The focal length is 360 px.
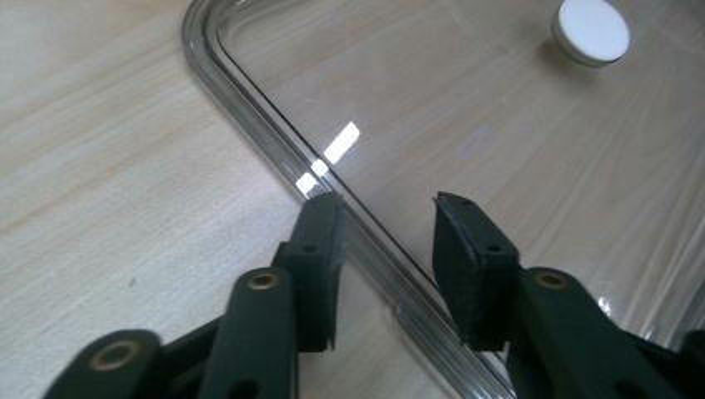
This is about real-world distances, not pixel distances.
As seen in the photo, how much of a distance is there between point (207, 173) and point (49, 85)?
0.055 meters

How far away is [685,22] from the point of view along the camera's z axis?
0.738 feet

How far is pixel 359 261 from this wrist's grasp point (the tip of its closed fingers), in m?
0.015

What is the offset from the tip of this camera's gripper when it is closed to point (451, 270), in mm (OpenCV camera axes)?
(13, 9, -30)

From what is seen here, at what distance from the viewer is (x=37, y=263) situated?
9.4 centimetres

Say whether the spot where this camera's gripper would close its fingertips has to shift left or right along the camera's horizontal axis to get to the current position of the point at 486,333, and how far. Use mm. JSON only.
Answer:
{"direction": "right", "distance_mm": 18}

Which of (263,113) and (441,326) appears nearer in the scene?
(441,326)

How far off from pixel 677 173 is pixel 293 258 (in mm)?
196

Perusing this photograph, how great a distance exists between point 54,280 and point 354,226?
8.4 centimetres

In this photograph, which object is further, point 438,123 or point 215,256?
point 438,123

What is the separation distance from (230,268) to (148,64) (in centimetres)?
7.6

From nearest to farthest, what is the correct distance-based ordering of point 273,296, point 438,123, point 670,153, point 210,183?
point 273,296
point 210,183
point 438,123
point 670,153

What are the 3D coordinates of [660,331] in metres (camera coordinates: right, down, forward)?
(0.108, 0.046, 0.126)

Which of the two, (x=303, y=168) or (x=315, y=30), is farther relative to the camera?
(x=315, y=30)

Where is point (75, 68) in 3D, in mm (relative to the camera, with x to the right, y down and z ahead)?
(-89, -42, 115)

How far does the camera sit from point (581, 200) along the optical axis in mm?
150

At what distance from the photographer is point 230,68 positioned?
13.0 centimetres

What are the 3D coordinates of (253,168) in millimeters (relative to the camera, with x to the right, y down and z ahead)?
(-33, -10, 119)

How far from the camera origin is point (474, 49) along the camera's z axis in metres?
0.167

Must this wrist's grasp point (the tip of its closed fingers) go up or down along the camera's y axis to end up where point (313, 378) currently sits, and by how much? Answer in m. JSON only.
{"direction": "down", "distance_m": 0.043}

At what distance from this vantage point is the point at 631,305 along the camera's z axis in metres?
0.129

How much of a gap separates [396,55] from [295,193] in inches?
3.06

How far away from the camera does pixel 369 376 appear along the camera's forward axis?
0.343 feet

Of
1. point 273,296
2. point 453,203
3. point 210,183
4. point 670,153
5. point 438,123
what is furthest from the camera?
point 670,153

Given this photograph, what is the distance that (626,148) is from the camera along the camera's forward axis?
168mm

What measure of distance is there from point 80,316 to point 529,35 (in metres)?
0.215

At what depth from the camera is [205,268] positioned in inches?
4.10
